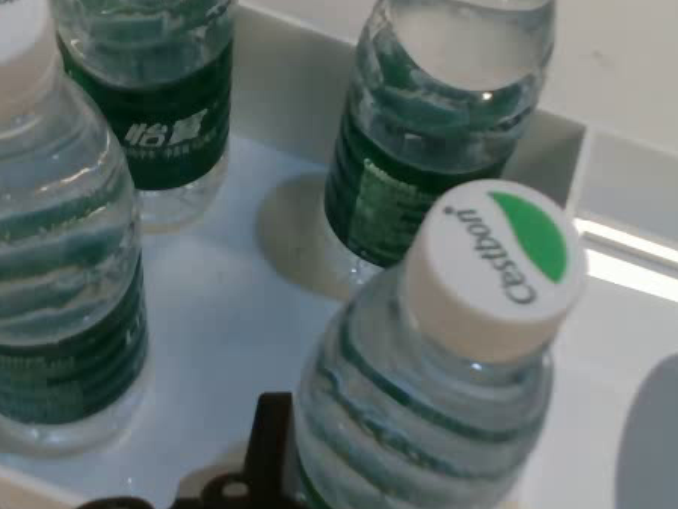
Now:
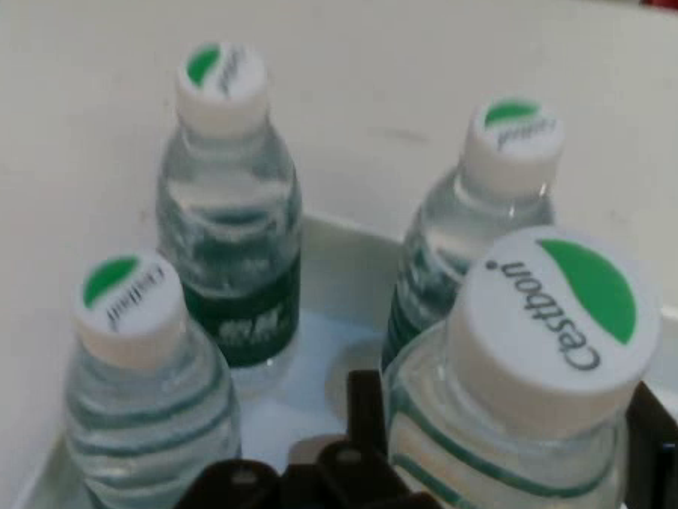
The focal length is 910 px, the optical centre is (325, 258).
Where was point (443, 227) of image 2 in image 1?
[416, 2]
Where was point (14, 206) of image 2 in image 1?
out of view
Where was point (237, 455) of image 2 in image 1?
[134, 277]
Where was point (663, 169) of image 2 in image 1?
[659, 11]
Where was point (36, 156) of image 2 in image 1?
out of view
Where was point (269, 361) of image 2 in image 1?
[189, 185]
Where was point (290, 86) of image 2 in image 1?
out of view
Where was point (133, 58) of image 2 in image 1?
out of view
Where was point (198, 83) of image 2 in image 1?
out of view
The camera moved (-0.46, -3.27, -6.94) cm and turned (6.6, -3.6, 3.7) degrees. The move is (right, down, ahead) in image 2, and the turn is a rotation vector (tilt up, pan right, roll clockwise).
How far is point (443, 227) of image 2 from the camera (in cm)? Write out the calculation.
Match in image 1: (416, 2)
Lens distortion: small
Corrected for the turn = (416, 2) rotated by (-6.6, 3.6, -3.7) degrees = (458, 103)
Shift in y = 103 - 227 = -124 px
Pixels from centre = 103 - 258 = -155 px
Depth = (focal length * move down - pixels from centre * move ahead) / shift = (910 * (-3.27) - (-155) * (-6.94)) / (-124) = (-2975.7 - 1075.7) / (-124) = -4051.4 / (-124) = 32.7 cm
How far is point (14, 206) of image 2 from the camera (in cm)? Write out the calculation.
Match in image 1: out of view, so can't triangulate
Depth: about 52.3 cm
